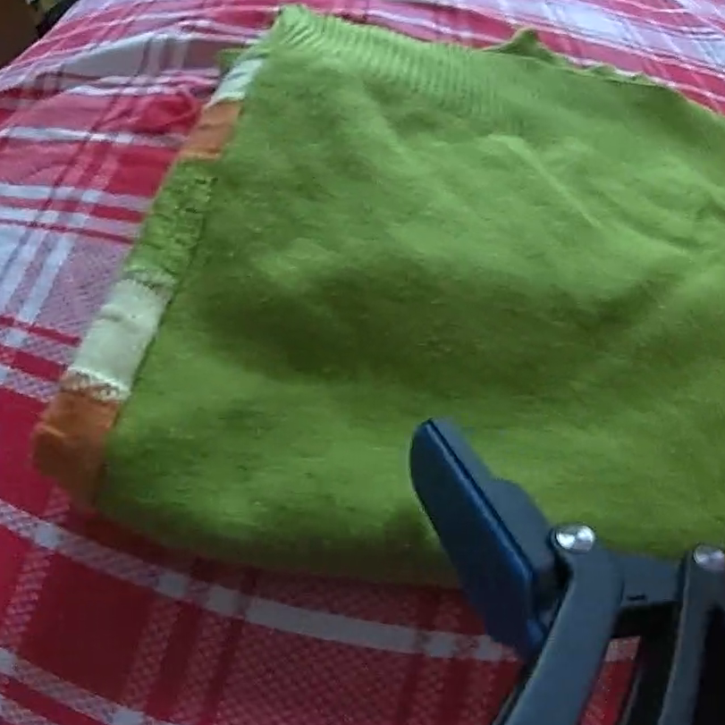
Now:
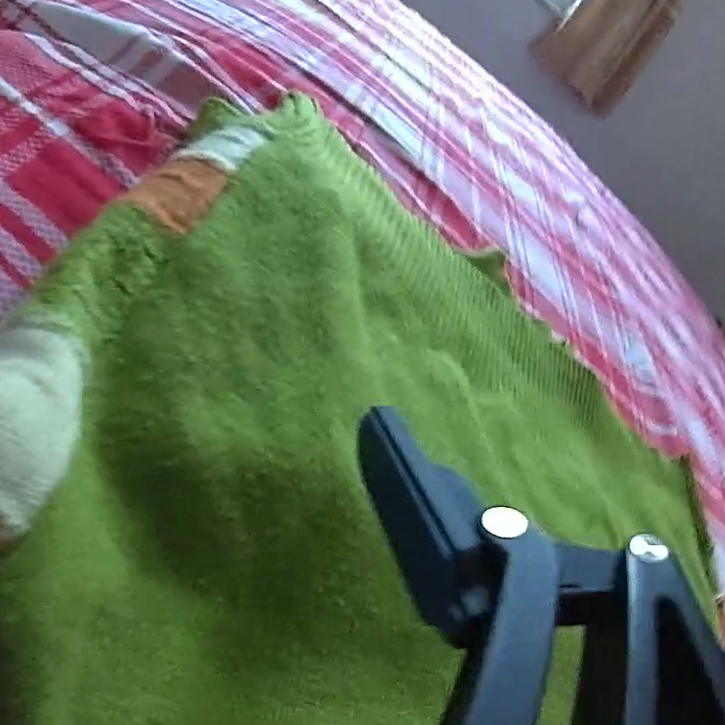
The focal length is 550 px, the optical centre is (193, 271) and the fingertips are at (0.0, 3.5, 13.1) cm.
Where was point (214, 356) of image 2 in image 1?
[273, 221]
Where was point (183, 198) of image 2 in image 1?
[212, 135]
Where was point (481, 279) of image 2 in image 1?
[515, 60]
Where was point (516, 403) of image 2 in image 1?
[587, 144]
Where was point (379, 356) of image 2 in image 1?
[425, 161]
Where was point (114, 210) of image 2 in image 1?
[171, 171]
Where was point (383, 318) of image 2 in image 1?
[421, 133]
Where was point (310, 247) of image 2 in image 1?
[323, 114]
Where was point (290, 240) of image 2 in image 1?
[305, 117]
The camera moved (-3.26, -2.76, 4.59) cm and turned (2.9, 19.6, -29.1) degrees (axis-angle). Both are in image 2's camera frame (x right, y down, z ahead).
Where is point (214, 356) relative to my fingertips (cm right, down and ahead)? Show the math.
In image 1: (273, 221)
Lens distortion: small
Without the rotation = (273, 221) rotated by (-2.9, -19.6, 29.1) degrees = (98, 246)
Parallax in x = 98 - 214 = -116 px
Pixels from centre = 98 - 193 = -95 px
Depth = (focal length * move right - pixels from centre * move ahead) / parallax = (550 * (-3.26) - (-95) * 4.59) / (-116) = (-1793 - (-436.05)) / (-116) = -1356.95 / (-116) = 11.7 cm
Right of the camera = (x - centre x) * depth / focal length = (214 - 193) * 11.7 / 550 = 0.4 cm
Down from the camera = (y - centre y) * depth / focal length = (356 - 271) * 11.7 / 550 = 1.8 cm
From the fingertips = (right, down, depth) - fingertips = (0.4, 1.8, 11.7) - (0.0, 3.5, 13.1) = (0.4, -1.7, -1.4) cm
Is that point where the fingertips would close? no
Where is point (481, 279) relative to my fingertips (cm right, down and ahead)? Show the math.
In image 1: (515, 60)
Lens distortion: too large to triangulate
Depth by eye ~ 26.6 cm
Right of the camera ~ 15.4 cm
Down from the camera ~ 0.4 cm
From the fingertips = (right, down, depth) - fingertips = (15.4, 0.4, 26.6) - (0.0, 3.5, 13.1) = (15.4, -3.1, 13.5) cm
Is that point where the fingertips would close? no
